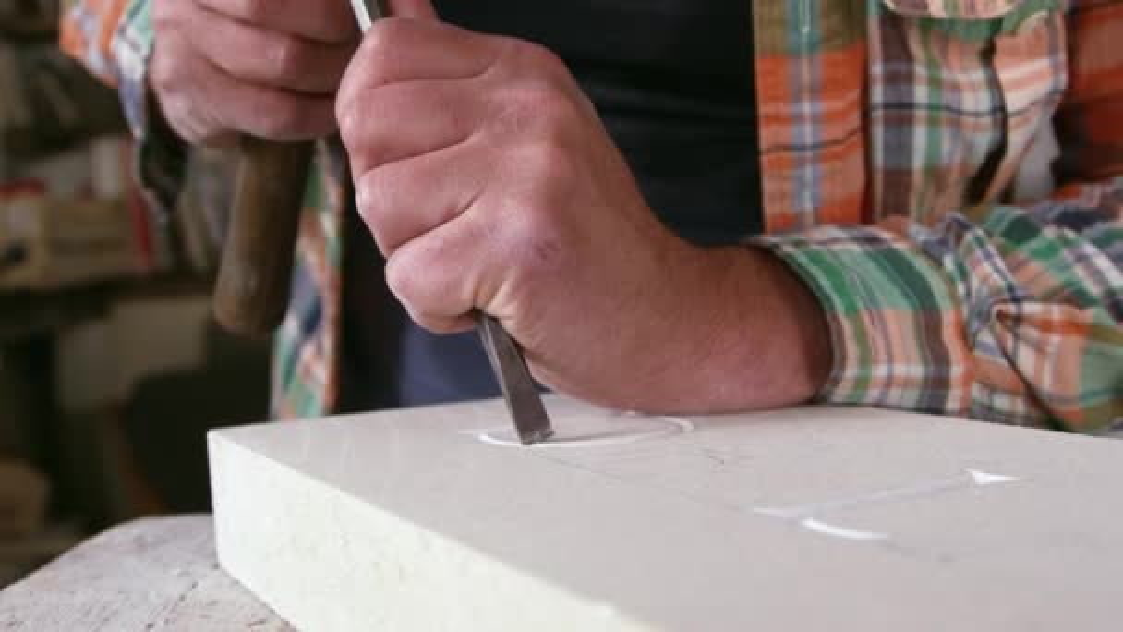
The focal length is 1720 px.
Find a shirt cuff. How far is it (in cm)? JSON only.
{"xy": [881, 318], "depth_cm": 61.8}
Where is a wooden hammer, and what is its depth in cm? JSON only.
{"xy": [261, 235], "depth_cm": 72.7}
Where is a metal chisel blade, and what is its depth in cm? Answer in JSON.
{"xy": [516, 381], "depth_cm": 56.1}
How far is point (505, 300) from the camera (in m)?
0.544
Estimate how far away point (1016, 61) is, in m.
0.675
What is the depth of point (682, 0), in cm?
70.5
